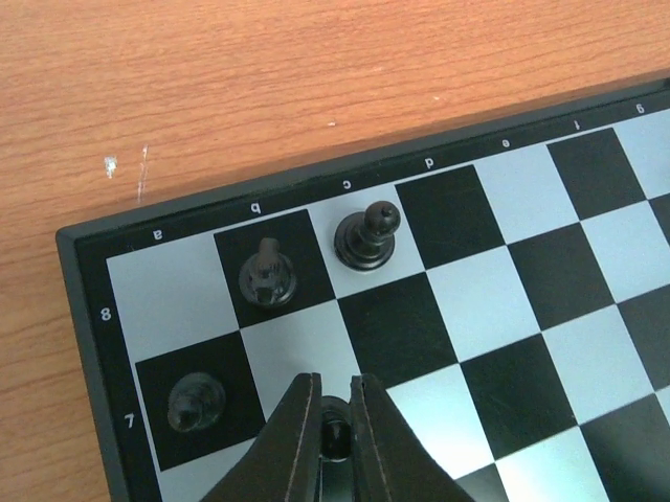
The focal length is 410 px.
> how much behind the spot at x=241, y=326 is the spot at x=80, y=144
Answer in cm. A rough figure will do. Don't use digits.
two centimetres
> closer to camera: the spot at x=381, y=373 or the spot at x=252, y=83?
the spot at x=381, y=373
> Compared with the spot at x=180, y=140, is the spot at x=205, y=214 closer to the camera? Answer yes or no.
yes
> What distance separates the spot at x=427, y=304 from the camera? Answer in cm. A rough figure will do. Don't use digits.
thirteen centimetres
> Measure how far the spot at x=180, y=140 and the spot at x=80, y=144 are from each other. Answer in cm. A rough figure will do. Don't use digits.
four centimetres
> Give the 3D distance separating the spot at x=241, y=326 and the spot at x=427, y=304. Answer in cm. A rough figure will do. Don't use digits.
six centimetres
